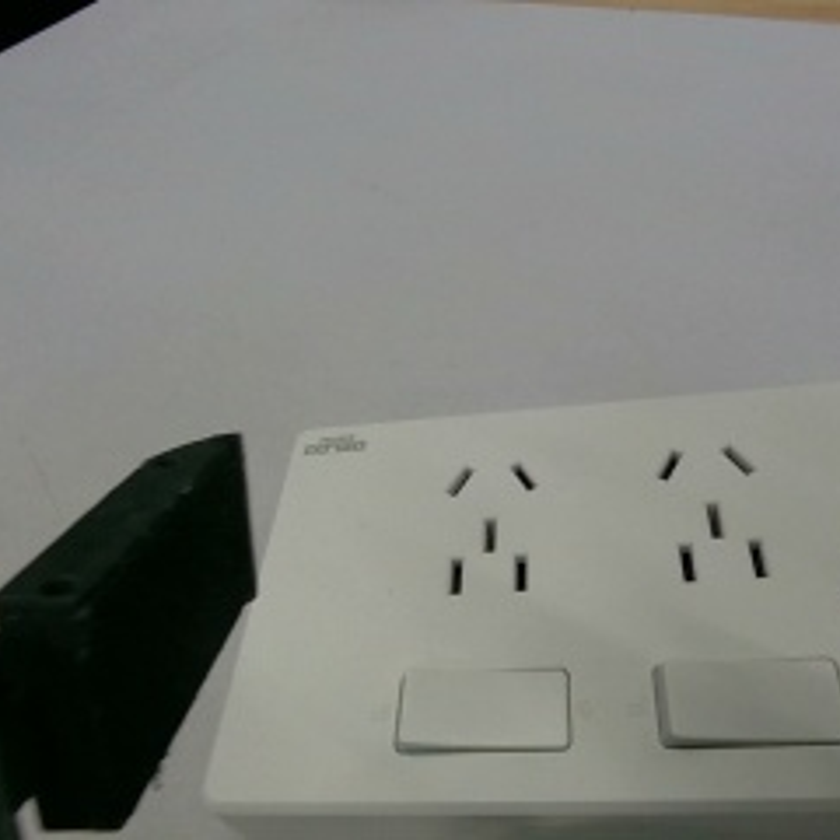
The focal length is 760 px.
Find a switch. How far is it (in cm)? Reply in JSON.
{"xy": [757, 701], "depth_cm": 12.1}
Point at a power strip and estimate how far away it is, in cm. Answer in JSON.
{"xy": [565, 652], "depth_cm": 13.3}
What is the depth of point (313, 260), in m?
0.272
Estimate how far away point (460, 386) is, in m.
0.216
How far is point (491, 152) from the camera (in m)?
0.303
